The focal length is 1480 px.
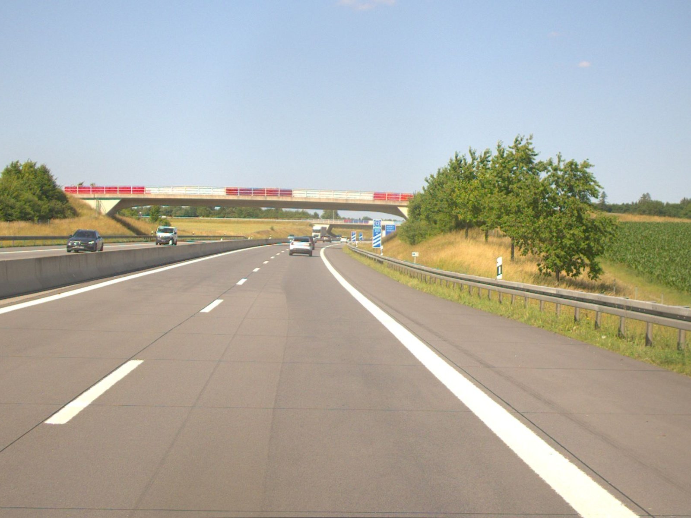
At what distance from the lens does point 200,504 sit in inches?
329

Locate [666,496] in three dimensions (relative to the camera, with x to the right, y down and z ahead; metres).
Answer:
(1.93, 1.42, 8.94)

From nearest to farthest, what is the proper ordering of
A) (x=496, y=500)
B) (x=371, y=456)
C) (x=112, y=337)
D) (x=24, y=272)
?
(x=496, y=500) < (x=371, y=456) < (x=112, y=337) < (x=24, y=272)

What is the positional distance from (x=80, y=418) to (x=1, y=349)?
6.83 metres

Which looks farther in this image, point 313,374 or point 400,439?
point 313,374

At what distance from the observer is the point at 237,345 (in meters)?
20.1

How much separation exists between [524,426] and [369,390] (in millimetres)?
2908

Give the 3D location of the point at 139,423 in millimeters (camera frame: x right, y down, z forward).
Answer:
(-1659, 1316, 11869)

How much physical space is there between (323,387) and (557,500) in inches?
250

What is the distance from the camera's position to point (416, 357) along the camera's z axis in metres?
19.3

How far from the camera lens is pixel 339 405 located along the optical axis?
13.5 meters

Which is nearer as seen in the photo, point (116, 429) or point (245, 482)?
point (245, 482)

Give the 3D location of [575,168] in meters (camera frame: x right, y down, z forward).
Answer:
(11.72, -4.56, 75.74)

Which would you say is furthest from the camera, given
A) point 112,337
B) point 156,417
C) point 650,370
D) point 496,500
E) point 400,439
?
point 112,337

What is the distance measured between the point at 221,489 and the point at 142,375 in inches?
275

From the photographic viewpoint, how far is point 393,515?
8.16m

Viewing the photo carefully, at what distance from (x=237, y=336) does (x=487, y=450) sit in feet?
38.5

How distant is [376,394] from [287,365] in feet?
11.5

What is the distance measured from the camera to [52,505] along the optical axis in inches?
327

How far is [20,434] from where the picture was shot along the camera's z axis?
11.1m

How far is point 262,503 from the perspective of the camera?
27.9 feet

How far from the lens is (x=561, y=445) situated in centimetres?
1112

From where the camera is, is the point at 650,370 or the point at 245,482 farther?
the point at 650,370
